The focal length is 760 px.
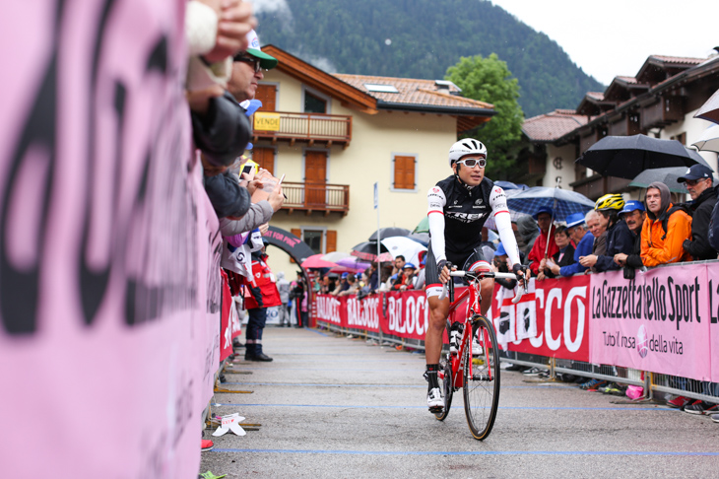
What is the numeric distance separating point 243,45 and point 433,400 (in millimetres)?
4415

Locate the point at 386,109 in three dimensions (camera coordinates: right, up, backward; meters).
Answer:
(1.46, 6.97, -40.94)

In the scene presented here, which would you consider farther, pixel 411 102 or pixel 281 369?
pixel 411 102

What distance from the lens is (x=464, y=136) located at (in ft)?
182

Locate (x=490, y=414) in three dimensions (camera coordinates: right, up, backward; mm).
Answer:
(894, -1188, -5172)

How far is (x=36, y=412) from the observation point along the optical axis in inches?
41.3

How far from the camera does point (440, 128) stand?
139ft

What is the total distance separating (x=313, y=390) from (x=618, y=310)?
136 inches

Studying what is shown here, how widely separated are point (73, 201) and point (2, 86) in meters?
0.21

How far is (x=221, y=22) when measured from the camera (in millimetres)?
2033

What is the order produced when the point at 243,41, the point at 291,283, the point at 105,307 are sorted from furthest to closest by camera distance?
the point at 291,283
the point at 243,41
the point at 105,307

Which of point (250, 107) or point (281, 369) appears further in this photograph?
point (281, 369)

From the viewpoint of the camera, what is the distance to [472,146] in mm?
6137

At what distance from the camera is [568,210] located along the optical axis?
11.5 m

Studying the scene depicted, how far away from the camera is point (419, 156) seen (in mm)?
42156

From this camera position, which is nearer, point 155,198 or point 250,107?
point 155,198

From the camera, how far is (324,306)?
31.8 m

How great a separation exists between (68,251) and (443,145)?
42068mm

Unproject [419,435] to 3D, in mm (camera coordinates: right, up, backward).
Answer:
(437, -1433, -5578)

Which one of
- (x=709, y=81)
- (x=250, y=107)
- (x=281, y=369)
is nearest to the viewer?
(x=250, y=107)

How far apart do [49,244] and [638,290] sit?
769 centimetres

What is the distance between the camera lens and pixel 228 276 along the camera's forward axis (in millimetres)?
6953

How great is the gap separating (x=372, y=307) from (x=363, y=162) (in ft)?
73.0
